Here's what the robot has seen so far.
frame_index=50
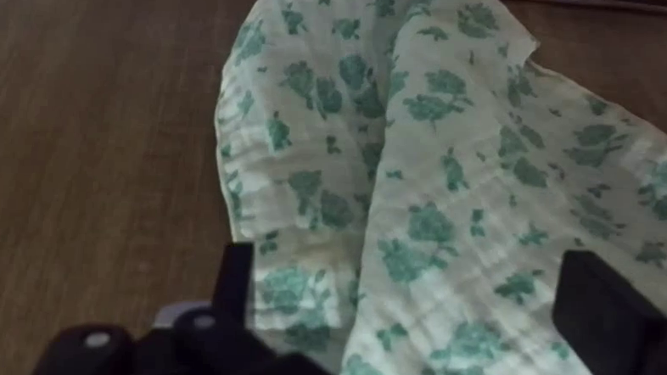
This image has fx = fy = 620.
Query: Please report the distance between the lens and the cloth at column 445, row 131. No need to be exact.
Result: 0.20 meters
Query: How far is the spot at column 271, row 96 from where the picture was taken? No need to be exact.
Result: 0.21 meters
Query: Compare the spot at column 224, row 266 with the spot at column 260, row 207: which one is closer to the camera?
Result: The spot at column 224, row 266
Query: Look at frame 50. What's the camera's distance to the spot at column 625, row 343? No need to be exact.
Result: 0.13 meters
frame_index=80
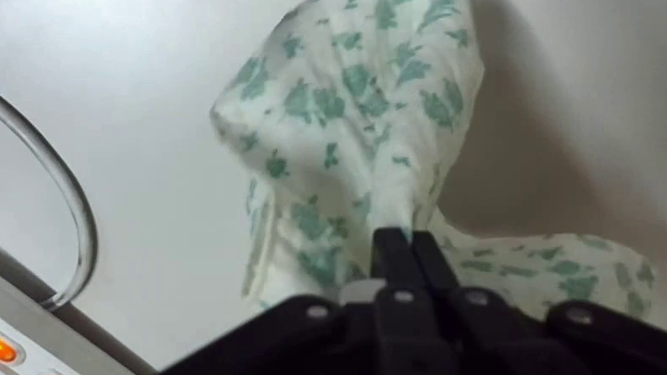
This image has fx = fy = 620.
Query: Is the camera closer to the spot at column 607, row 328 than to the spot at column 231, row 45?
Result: Yes
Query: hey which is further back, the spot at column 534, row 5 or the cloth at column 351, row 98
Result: The spot at column 534, row 5
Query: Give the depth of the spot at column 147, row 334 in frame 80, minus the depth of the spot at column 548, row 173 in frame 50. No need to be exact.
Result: 0.19 meters
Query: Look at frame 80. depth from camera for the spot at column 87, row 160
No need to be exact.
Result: 0.36 meters
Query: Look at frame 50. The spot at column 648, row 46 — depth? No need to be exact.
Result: 0.31 meters
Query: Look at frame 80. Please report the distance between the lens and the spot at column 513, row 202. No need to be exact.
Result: 0.38 meters
